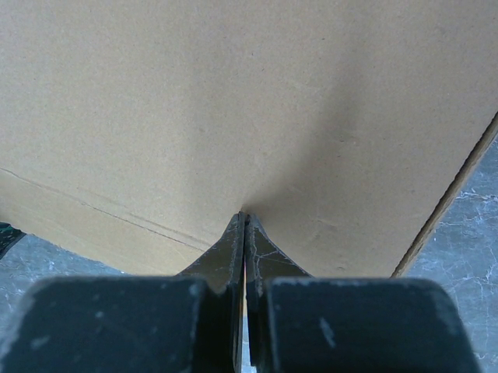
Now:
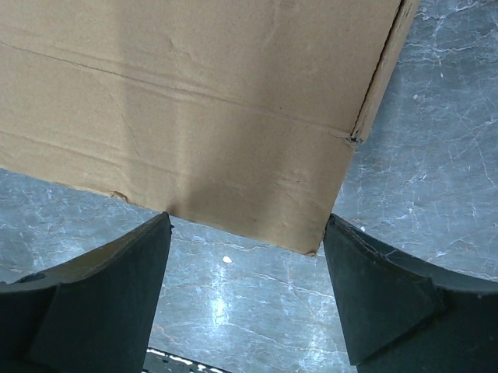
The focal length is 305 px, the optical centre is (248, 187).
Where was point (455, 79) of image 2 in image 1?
[444, 244]
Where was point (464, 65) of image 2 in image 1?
[453, 236]
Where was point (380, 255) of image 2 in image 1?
on the gripper
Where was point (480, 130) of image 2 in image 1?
[458, 282]
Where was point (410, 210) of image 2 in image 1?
hidden
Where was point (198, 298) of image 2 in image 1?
out of view
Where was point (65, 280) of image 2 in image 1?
on the gripper
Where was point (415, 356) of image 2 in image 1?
on the gripper
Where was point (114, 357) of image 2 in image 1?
on the gripper
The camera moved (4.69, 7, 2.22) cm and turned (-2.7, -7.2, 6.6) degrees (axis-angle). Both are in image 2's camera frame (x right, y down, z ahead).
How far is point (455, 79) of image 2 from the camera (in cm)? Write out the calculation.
In image 1: (444, 244)
Lens distortion: small
Corrected for the turn = (444, 244) rotated by (2.7, 7.2, -6.6) degrees = (507, 207)
Parallax in y = 207 - 79 = 128 px
Pixels from centre = 207 - 187 = 20 px
Depth = (focal length * move down - pixels from centre * move ahead) / parallax = (305 * 7 - 20 * 2.22) / 128 = (2135 - 44.4) / 128 = 2090.6 / 128 = 16.3 cm
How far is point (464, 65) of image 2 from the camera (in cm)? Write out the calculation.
In image 1: (453, 236)
Lens distortion: small
Corrected for the turn = (453, 236) rotated by (2.7, 7.2, -6.6) degrees = (517, 197)
Parallax in y = 197 - 65 = 132 px
Pixels from centre = 197 - 187 = 10 px
Depth = (focal length * move down - pixels from centre * move ahead) / parallax = (305 * 7 - 10 * 2.22) / 132 = (2135 - 22.2) / 132 = 2112.8 / 132 = 16.0 cm
